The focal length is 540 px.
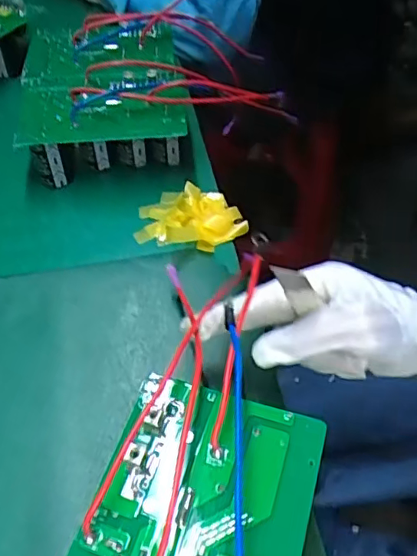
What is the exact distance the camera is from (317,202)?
131.9cm

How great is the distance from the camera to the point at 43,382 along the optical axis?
39.0 cm

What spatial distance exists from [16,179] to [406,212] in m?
1.126

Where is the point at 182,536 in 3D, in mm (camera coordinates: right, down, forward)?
(-13, 130, 273)

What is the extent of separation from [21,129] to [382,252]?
1160 millimetres

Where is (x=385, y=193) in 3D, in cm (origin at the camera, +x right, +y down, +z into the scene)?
(43.9, -20.9, 133.7)

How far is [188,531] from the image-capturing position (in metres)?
0.275

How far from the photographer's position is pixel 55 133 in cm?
48.6

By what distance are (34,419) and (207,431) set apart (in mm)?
136

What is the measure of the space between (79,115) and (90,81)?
63mm

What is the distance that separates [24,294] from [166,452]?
208mm

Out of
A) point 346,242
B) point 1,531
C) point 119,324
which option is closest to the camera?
point 1,531

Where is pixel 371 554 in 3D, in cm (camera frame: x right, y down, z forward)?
(11.9, 20.3, 39.9)

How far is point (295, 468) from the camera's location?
0.294 m

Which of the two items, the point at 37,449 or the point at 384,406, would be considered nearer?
the point at 37,449

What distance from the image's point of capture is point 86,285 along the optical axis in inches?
17.66

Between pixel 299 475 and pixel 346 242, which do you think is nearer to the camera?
pixel 299 475

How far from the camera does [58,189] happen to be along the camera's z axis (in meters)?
0.517

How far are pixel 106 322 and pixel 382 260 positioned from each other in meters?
1.178

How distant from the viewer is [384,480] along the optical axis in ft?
1.277

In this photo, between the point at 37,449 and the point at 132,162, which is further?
the point at 132,162

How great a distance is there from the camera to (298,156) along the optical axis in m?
1.174

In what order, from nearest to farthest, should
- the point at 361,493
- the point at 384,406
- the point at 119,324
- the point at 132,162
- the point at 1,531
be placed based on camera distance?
the point at 1,531
the point at 361,493
the point at 119,324
the point at 384,406
the point at 132,162
